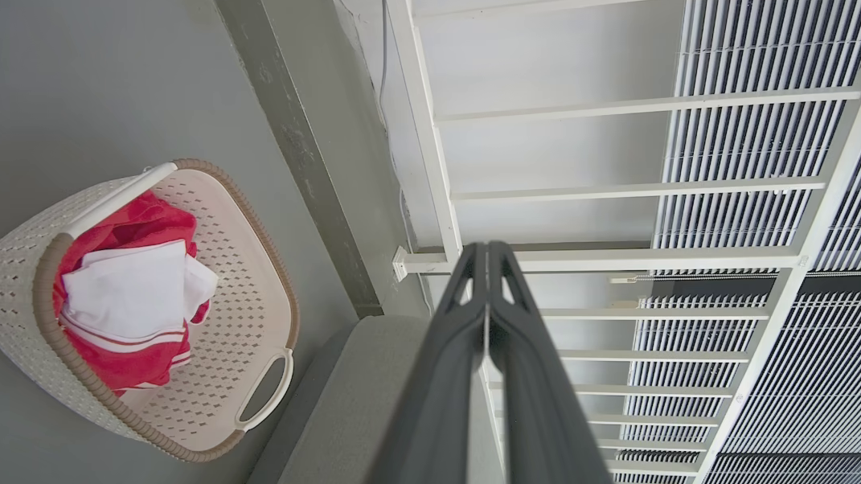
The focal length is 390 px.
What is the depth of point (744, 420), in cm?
136.2
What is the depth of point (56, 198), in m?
0.38
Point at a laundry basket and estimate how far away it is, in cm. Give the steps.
Pixel: (181, 415)
Opposite edges: (64, 200), (244, 431)
Apparent size = √((244 - 64)² + (431 - 200)²) = 293 px
True size ≈ 29.3 cm
Distance from the camera = focal length × true size / apparent size = 390 × 29.3 / 293 = 39.0 cm
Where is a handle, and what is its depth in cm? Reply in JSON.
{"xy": [245, 424], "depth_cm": 43.6}
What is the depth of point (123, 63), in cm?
45.0
